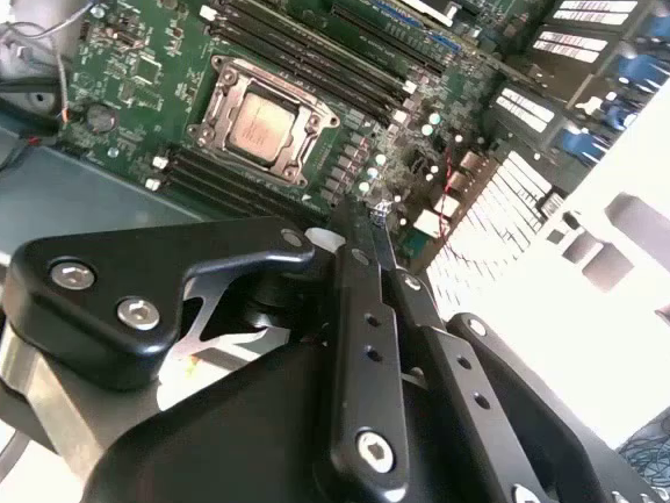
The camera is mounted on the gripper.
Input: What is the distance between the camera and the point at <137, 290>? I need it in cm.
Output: Around 7.4 cm.
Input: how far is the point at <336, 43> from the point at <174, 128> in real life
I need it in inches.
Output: Straight line: 3.5 in.
